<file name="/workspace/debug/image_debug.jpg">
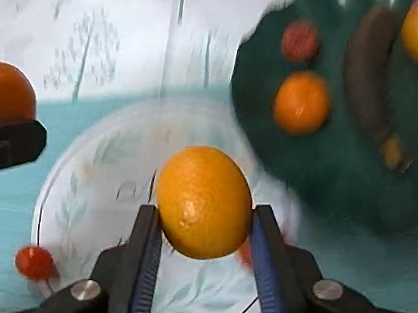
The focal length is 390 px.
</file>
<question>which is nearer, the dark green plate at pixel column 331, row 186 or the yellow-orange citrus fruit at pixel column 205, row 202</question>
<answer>The yellow-orange citrus fruit, I think.</answer>
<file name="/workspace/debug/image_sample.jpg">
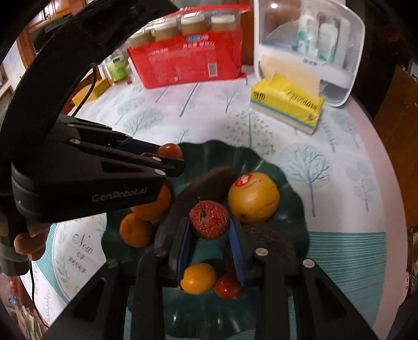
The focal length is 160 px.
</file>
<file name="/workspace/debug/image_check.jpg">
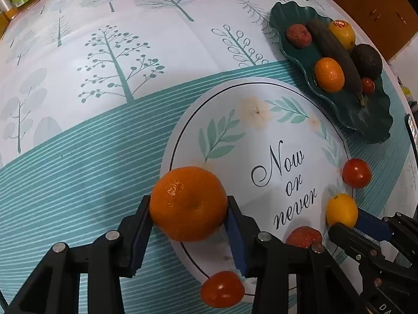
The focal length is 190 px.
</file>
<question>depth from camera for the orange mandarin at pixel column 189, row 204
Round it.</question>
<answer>Around 9 cm.</answer>
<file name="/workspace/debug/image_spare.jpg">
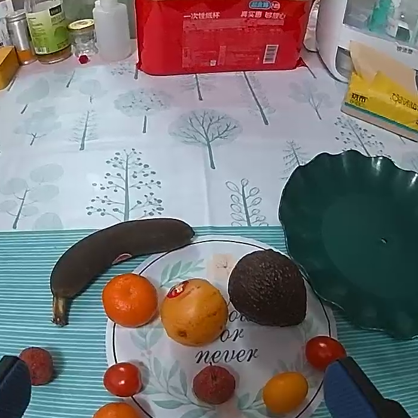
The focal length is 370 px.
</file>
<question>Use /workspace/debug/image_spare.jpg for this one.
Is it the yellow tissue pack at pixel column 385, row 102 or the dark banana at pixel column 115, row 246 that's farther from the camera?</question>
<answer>The yellow tissue pack is further.</answer>
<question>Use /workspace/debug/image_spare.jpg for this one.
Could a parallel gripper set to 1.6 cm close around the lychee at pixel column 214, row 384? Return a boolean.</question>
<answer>false</answer>
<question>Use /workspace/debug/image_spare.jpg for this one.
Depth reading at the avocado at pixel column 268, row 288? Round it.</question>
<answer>28 cm or so.</answer>
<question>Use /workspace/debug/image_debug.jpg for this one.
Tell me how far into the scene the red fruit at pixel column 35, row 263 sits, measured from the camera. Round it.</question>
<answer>Close to 24 cm.</answer>
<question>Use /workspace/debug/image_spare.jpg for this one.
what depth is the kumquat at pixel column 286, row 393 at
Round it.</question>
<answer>Somewhere near 25 cm.</answer>
